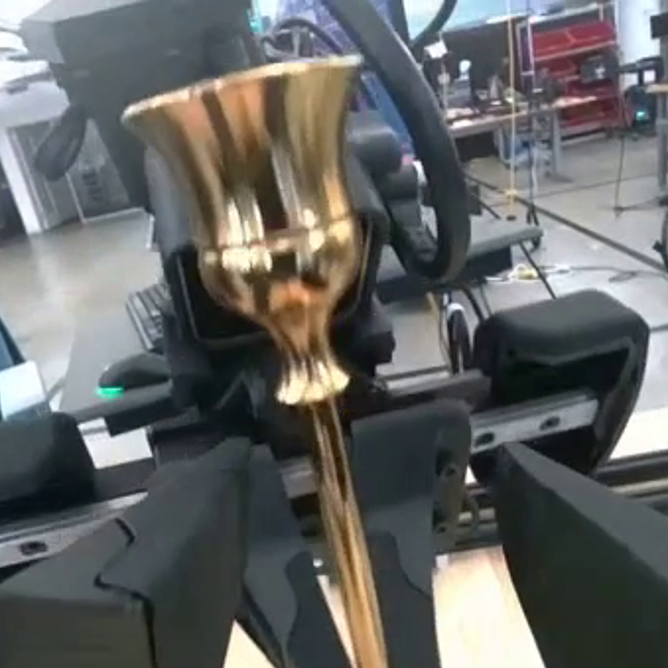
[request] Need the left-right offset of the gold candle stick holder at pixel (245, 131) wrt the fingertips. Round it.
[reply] 0.02 metres to the left
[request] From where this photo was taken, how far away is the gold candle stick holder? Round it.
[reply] 0.10 metres
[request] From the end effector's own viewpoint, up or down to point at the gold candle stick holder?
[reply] up
